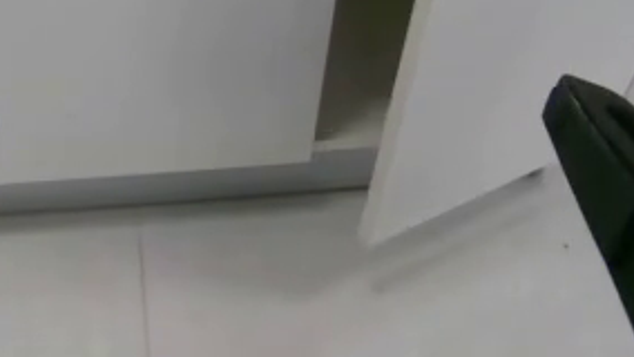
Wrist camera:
**What is the distance between the camera and point x=271, y=103? Use a full sentence.**
In this image, the depth of point x=271, y=103 is roughly 81.2 centimeters.

**What is the distance between the camera and point x=333, y=97? Use a full sentence.**
In this image, the depth of point x=333, y=97 is roughly 95.2 centimeters.

**What is the distance between the camera and point x=458, y=177? Use a full sentence.**
In this image, the depth of point x=458, y=177 is roughly 87.7 centimeters.

**What is the distance between the camera and point x=112, y=168? Use a full sentence.**
In this image, the depth of point x=112, y=168 is roughly 81.5 centimeters.

**What is the distance between the camera and point x=306, y=143? Use a full sentence.**
In this image, the depth of point x=306, y=143 is roughly 86.6 centimeters.

**What is the distance between the camera and point x=617, y=163? Use a full sentence.**
In this image, the depth of point x=617, y=163 is roughly 11.6 centimeters.

